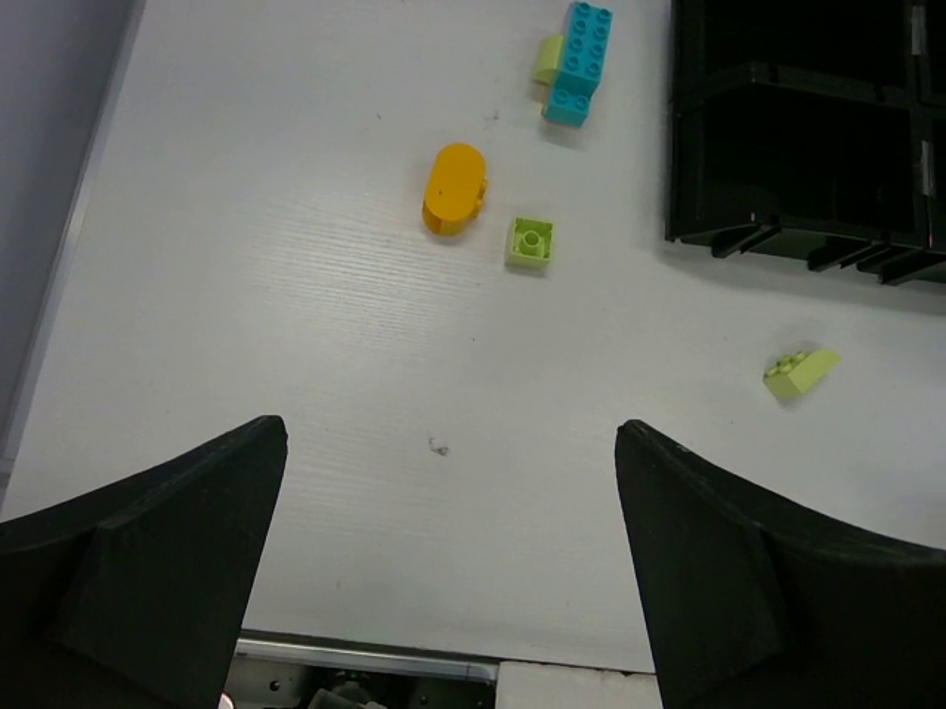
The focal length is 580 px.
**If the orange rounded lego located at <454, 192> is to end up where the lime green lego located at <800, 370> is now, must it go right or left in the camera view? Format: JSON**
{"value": "right"}

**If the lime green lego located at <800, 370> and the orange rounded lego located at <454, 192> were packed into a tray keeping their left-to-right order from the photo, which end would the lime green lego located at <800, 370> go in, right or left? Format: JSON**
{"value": "right"}

